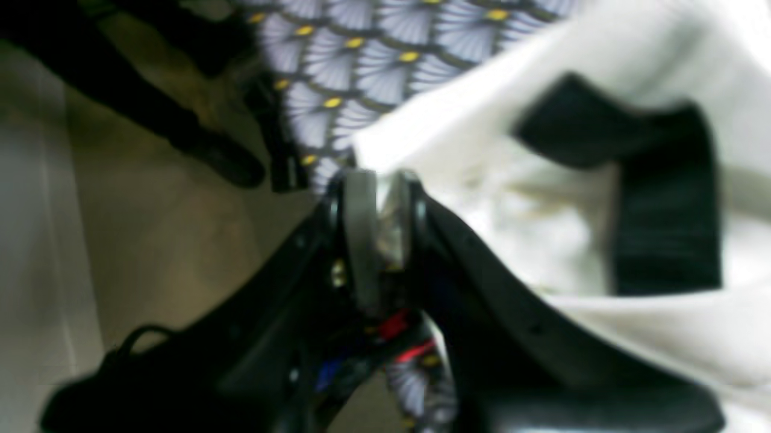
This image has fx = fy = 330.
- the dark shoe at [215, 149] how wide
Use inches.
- About 4.0 in.
